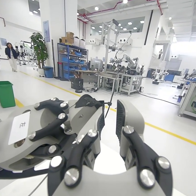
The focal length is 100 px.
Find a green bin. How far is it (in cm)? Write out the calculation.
Location: (4, 94)
Edges: (1, 81), (5, 107)
Apparent size = sqrt((5 - 1)^2 + (107 - 81)^2) = 26 px
Actual size: about 50.5 cm
Distance = focal length * actual size / apparent size = 100 * 50.5 / 26 = 194.2 cm
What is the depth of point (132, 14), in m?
5.550
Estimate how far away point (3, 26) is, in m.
4.761
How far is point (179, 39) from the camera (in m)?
5.651
